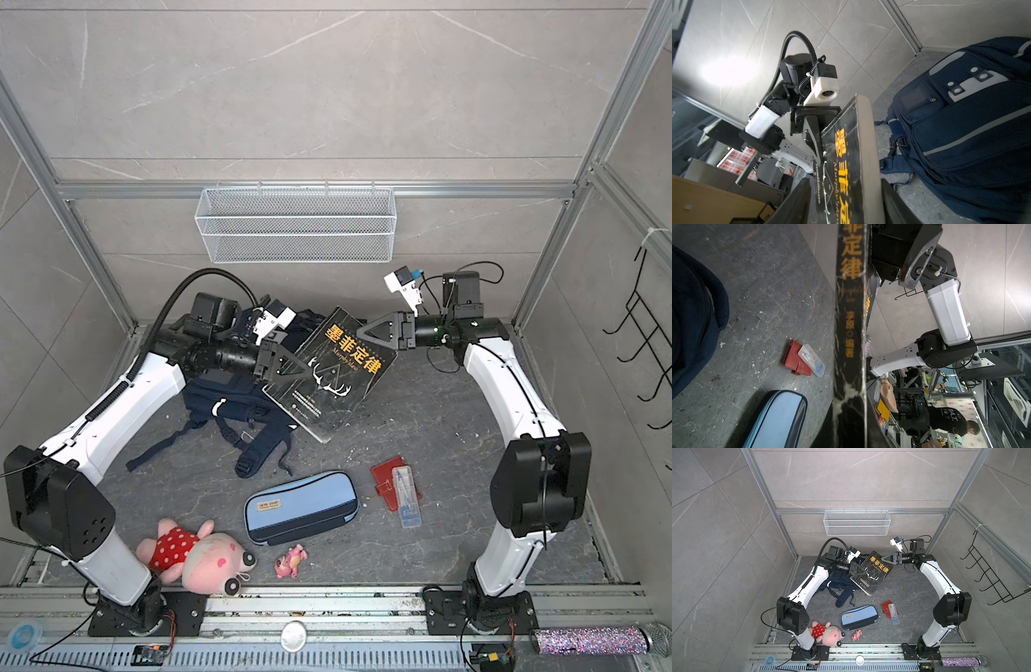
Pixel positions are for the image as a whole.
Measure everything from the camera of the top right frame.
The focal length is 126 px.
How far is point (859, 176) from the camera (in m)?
0.082
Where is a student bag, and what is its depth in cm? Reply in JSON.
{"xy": [963, 126], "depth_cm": 28.4}
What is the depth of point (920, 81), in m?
0.478
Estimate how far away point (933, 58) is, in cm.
56.8
